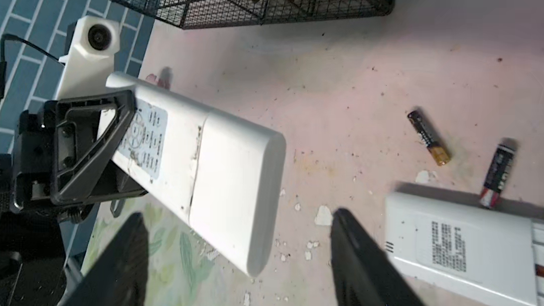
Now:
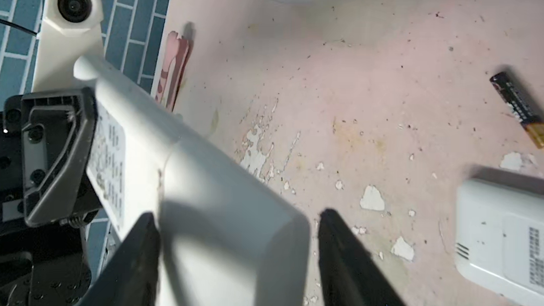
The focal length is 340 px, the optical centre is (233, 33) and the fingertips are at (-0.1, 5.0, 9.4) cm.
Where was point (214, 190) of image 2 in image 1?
[243, 130]
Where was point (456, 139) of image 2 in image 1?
[386, 163]
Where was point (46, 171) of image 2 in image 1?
[80, 155]
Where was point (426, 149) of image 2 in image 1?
[364, 172]
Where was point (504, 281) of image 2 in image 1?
[416, 266]
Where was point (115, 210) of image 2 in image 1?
[149, 170]
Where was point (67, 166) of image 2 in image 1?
[105, 146]
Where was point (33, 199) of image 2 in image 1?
[65, 178]
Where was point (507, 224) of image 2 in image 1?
[417, 221]
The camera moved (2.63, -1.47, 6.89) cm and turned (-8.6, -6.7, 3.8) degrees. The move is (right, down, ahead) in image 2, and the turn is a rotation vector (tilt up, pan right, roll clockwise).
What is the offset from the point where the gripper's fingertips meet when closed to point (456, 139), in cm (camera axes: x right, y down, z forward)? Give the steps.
Match in image 1: (386, 163)
Lens distortion: small, but non-square pixels can throw off triangulation
Depth by eye ≈ 23.1 cm
Right of the camera ≈ 15.1 cm
Down from the camera ≈ 6.7 cm
From the fingertips = (right, down, depth) - fingertips = (15.1, 6.7, 23.1) - (-0.1, 5.0, 9.4) = (15.2, 1.7, 13.7) cm
If I closed now, would that point be between the fingertips? no
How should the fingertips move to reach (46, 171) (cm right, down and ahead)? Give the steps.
Match in image 1: (80, 155)
Lens distortion: small
Corrected for the turn = (80, 155) rotated by (8.6, 6.7, -3.8) degrees = (137, 104)
Parallax in x = 137 - 46 = 91 px
Pixels from centre = 137 - 233 = -96 px
Depth = (focal length * move right - pixels from centre * move ahead) / parallax = (340 * 2.63 - (-96) * 6.89) / 91 = (894.2 - (-661.44)) / 91 = 1555.64 / 91 = 17.1 cm
Right of the camera ≈ -9.4 cm
Down from the camera ≈ 6.5 cm
From the fingertips = (right, down, depth) - fingertips = (-9.4, 6.5, 17.1) - (-0.1, 5.0, 9.4) = (-9.3, 1.5, 7.7) cm
If I closed now, would that point be between the fingertips? no
